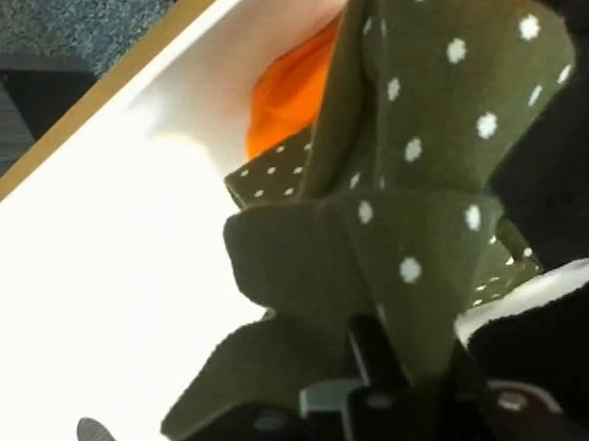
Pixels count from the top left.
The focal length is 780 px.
Depth of the point at (498, 391) from the viewer? Answer in inches.
5.3 in
Tell me the distance from the camera to the white box seen at (106, 300). Answer in inches.
17.5 in
How far is the point at (487, 30) located from the white box seen at (106, 300)? Answer in inches.
13.0 in
Would you say the point at (330, 354) or the point at (52, 311) is farther from the camera?
the point at (52, 311)
Find the real distance, not the image one, between the point at (510, 101) and the point at (52, 311). Answer in inches.
12.2 in
When you look at this picture and think about how far things are from the camera, which would you say is nearer, the point at (487, 30) or the point at (6, 268)?
the point at (487, 30)
Quick sanity check: the point at (510, 101) more than 12 in out from the camera?
no
Along the viewing direction, how far away is the point at (573, 259)? Answer in inches.
15.1 in
